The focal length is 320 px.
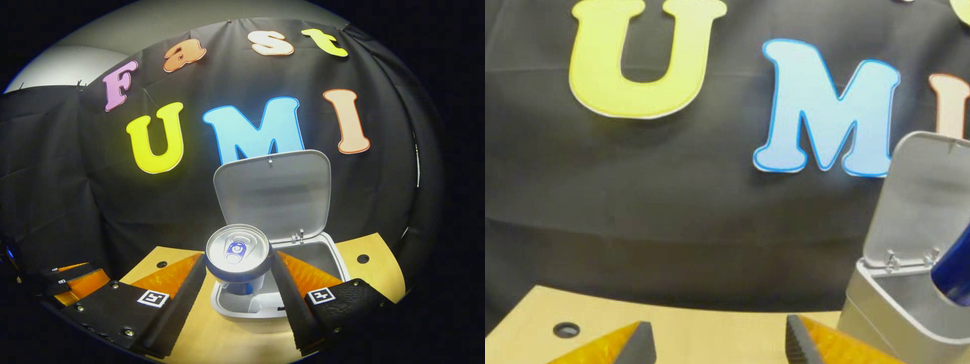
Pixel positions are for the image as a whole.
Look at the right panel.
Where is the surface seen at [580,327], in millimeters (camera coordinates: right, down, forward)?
(-292, 334, 521)

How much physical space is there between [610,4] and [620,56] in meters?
0.16

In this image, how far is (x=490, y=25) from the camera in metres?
0.53

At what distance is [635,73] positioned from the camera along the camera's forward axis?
62.5 cm

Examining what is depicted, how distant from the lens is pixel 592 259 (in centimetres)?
68.1

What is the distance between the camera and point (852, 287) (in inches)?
14.60

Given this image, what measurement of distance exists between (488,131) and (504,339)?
0.53 metres

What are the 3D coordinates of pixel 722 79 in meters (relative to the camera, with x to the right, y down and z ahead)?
(-0.008, -0.254, 0.654)

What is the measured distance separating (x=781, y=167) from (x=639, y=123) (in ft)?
1.09

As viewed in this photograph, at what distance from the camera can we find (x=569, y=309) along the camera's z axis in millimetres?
575

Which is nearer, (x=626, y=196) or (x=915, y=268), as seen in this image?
(x=915, y=268)

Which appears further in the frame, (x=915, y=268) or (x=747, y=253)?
(x=747, y=253)

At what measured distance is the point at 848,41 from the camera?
2.236 feet

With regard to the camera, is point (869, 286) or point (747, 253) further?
point (747, 253)

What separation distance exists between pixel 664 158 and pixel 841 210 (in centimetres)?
44.9

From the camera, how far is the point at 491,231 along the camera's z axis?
0.63 meters

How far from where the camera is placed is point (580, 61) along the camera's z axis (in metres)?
0.60

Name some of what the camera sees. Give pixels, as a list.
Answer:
- bin (933, 321)
